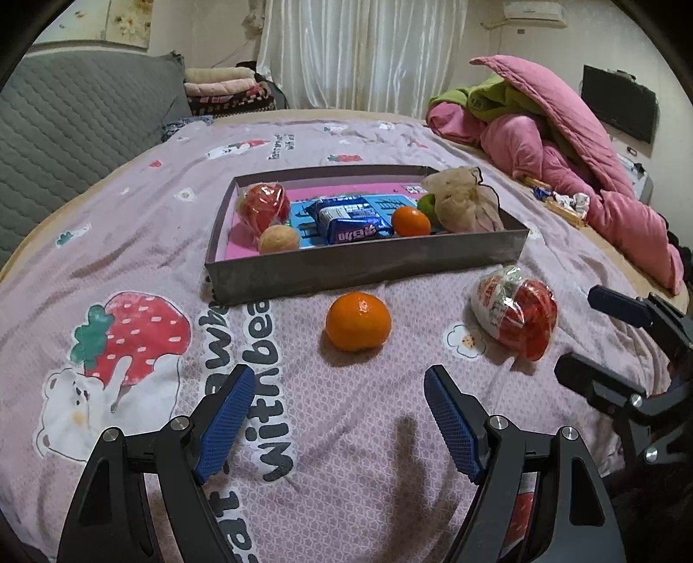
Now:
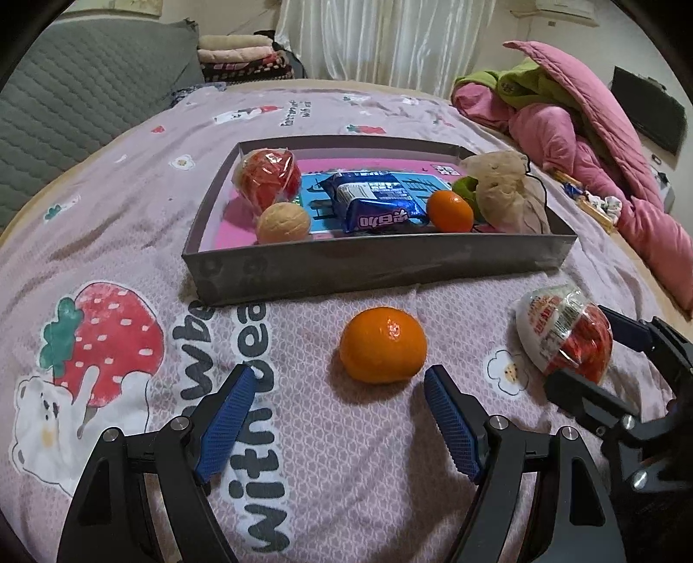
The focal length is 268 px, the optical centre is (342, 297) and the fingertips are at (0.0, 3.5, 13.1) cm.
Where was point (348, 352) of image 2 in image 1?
[332, 327]
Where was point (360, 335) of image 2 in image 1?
[339, 314]
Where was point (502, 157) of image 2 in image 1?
[453, 173]
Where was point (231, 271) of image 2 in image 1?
[240, 278]
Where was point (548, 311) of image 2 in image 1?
[491, 288]
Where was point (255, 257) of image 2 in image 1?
[258, 268]
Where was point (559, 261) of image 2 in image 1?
[516, 254]
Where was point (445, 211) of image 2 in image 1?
[405, 223]
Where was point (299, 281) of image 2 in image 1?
[293, 283]
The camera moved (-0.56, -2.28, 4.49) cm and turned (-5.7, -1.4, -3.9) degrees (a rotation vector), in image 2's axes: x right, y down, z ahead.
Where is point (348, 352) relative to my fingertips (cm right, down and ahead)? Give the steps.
Match in image 1: (332, 327)
Lens distortion: small
Without the rotation = (332, 327) rotated by (5.7, 1.4, 3.9) degrees = (337, 300)
Shift in y = 300 - 352 = -52 px
Pixels from centre = 300 - 297 = 3 px
Depth = (focal length × move down - pixels from centre × move ahead) / shift = (268 × (-2.28) - 3 × 4.49) / (-52) = (-611.04 - 13.47) / (-52) = -624.51 / (-52) = 12.0 cm
Right of the camera = (x - centre x) × depth / focal length = (348 - 342) × 12.0 / 268 = 0.3 cm
Down from the camera = (y - centre y) × depth / focal length = (352 - 297) × 12.0 / 268 = 2.5 cm
Offset = (right, down, depth) - fingertips = (0.3, 2.5, 12.0) - (0.0, 3.5, 13.1) = (0.3, -1.0, -1.1) cm
If I closed now, would that point be between the fingertips? maybe
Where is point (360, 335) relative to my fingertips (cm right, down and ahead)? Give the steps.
Match in image 1: (339, 314)
Lens distortion: small
Without the rotation = (339, 314) rotated by (5.7, 1.4, 3.9) degrees = (345, 287)
Shift in y = 287 - 335 = -48 px
Pixels from centre = 287 - 297 = -10 px
Depth = (focal length × move down - pixels from centre × move ahead) / shift = (268 × (-2.28) - (-10) × 4.49) / (-48) = (-611.04 - (-44.9)) / (-48) = -566.14 / (-48) = 11.8 cm
Right of the camera = (x - centre x) × depth / focal length = (360 - 342) × 11.8 / 268 = 0.8 cm
Down from the camera = (y - centre y) × depth / focal length = (335 - 297) × 11.8 / 268 = 1.7 cm
Offset = (right, down, depth) - fingertips = (0.8, 1.7, 11.8) - (0.0, 3.5, 13.1) = (0.8, -1.8, -1.3) cm
If I closed now, would that point be between the fingertips? no
